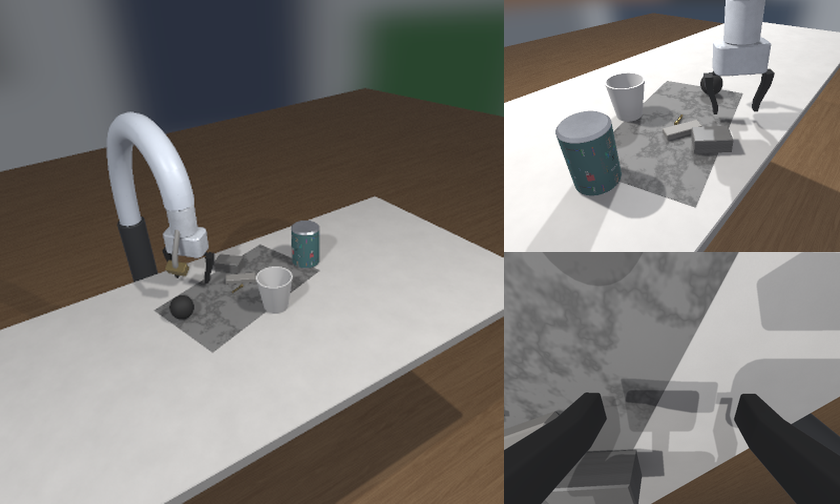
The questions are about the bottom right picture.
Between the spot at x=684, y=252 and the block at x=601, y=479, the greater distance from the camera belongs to the block at x=601, y=479.
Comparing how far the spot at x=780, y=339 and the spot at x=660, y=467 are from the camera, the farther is the spot at x=660, y=467.
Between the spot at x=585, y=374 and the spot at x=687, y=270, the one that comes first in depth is the spot at x=687, y=270.
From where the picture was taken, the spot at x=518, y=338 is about 0.079 m away.
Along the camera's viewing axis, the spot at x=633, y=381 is 0.096 m out.
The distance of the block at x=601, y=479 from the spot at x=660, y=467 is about 0.060 m.
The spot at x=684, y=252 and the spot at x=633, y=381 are 0.074 m apart.
